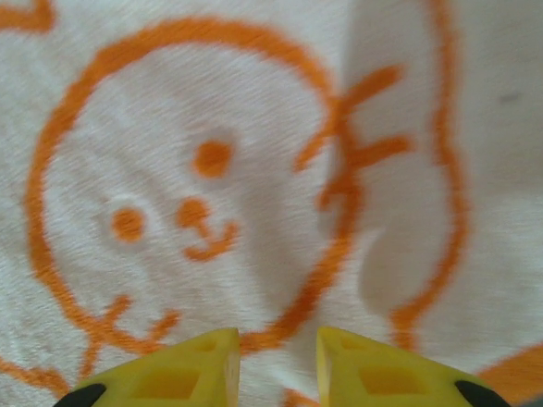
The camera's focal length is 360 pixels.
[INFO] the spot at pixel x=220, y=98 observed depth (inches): 4.0
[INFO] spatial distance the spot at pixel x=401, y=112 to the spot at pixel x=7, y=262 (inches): 5.1
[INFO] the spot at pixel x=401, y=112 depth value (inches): 3.8
